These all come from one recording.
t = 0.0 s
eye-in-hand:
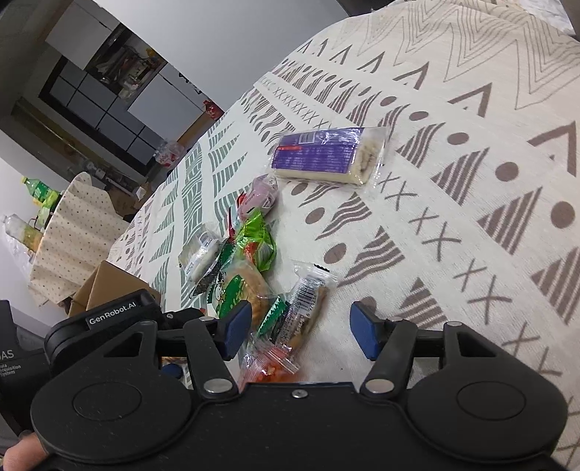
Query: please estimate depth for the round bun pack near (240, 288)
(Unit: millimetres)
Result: 193
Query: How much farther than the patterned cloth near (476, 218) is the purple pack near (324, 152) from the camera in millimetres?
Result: 93
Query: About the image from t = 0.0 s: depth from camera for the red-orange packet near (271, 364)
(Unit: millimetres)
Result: 148
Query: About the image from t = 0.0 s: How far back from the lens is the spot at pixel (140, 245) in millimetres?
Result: 534
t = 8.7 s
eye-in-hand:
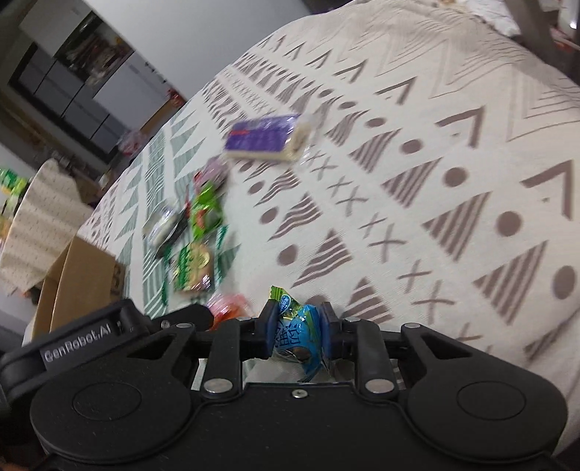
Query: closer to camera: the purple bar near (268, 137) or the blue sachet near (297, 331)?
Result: blue sachet
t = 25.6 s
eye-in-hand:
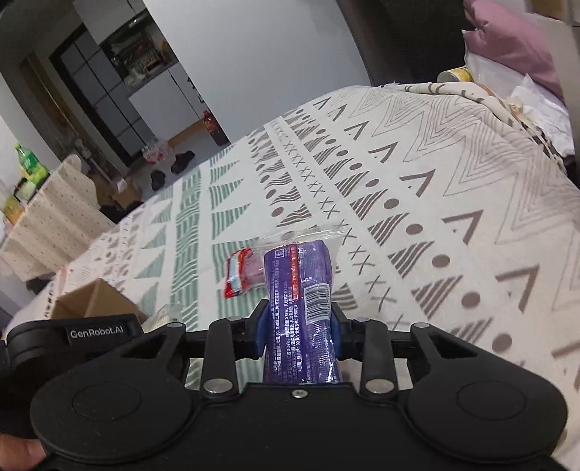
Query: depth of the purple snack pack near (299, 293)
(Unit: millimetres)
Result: 128
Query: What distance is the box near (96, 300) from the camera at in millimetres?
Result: 266
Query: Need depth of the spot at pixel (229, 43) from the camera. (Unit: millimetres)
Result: 1141
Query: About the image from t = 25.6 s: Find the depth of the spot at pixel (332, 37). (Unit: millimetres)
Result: 1215
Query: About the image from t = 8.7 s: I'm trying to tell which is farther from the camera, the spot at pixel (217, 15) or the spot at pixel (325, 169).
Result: spot at pixel (217, 15)
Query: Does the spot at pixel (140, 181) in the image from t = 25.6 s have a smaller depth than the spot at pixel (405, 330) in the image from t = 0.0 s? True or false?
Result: false
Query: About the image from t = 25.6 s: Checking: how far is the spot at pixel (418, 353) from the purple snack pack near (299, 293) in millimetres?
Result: 66
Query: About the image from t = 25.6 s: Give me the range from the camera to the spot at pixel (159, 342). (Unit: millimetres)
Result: 79
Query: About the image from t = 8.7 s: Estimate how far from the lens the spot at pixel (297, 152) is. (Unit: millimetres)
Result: 246
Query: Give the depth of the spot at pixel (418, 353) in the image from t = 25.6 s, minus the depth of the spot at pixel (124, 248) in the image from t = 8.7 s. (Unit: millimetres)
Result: -316
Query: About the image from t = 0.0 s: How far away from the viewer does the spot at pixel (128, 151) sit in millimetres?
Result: 2893
